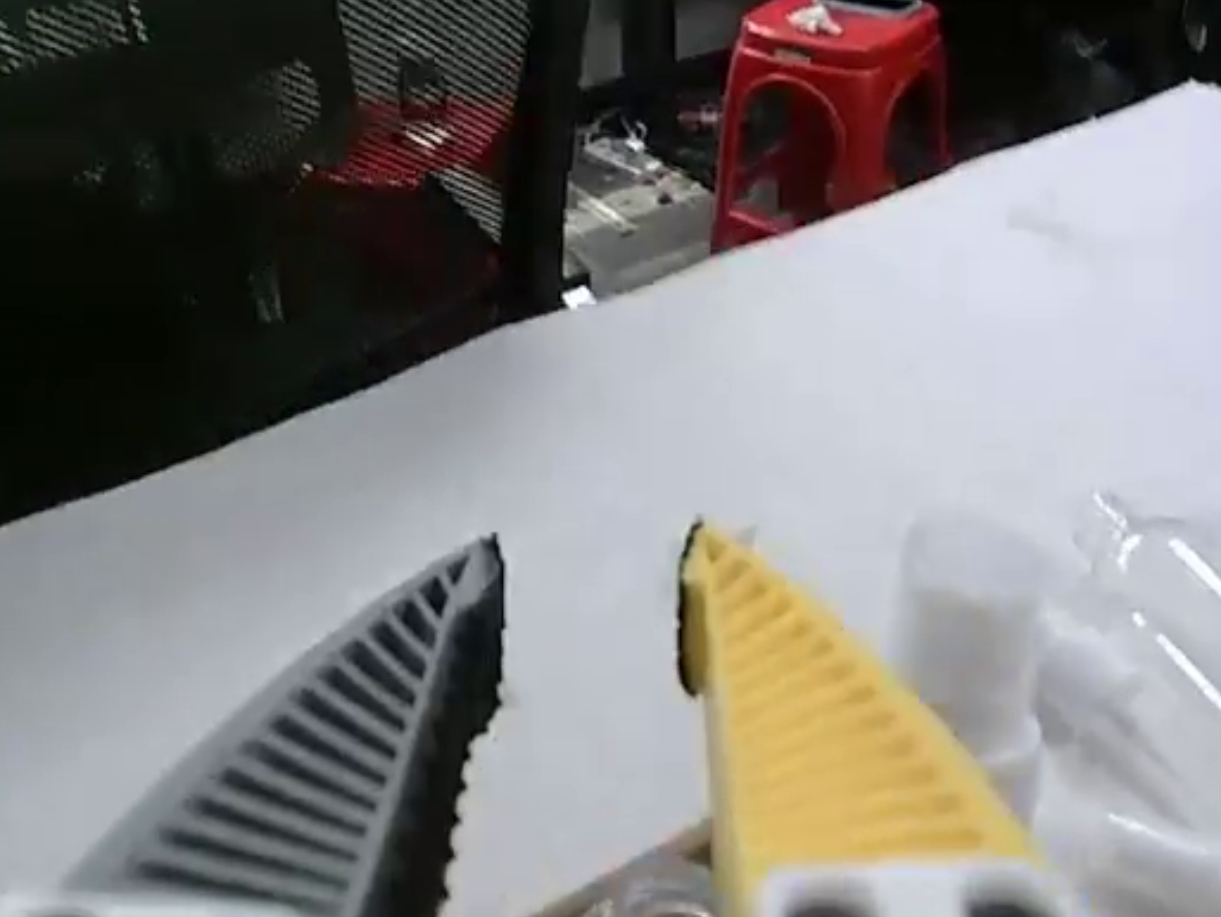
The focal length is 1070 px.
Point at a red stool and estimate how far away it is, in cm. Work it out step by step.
Location: (837, 86)
Endpoints: (720, 118), (946, 118)
Size in pixels = 946 - 720 = 226 px
Actual size ≈ 37.6 cm
Depth = focal length * actual size / size in pixels = 1070 * 37.6 / 226 = 178.0 cm
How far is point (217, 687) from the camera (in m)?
0.318
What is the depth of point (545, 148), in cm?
57.2
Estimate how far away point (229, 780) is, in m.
0.088
